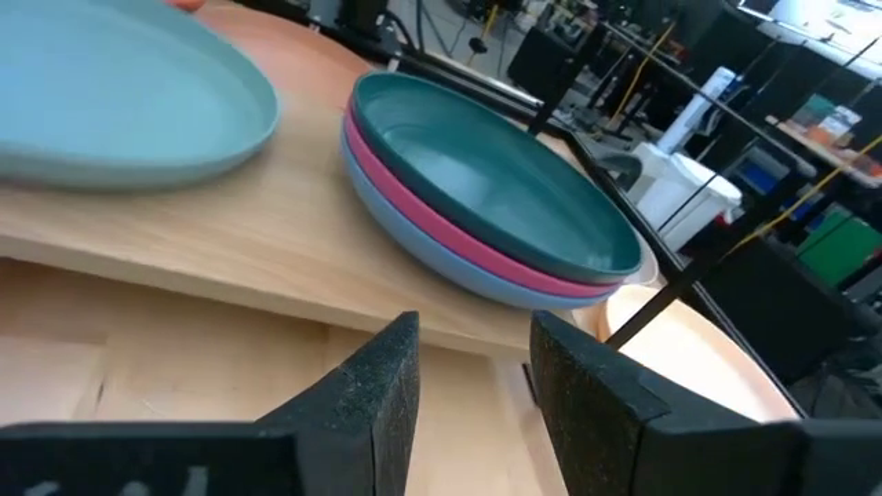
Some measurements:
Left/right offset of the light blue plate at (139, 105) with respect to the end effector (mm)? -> 168 millimetres to the left
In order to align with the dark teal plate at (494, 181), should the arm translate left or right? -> right
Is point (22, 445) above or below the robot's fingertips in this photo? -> below
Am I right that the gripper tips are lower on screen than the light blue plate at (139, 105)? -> yes
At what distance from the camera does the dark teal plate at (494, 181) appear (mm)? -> roughly 325 millimetres
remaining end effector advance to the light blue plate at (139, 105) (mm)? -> roughly 147 millimetres
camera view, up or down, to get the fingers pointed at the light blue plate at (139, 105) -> up
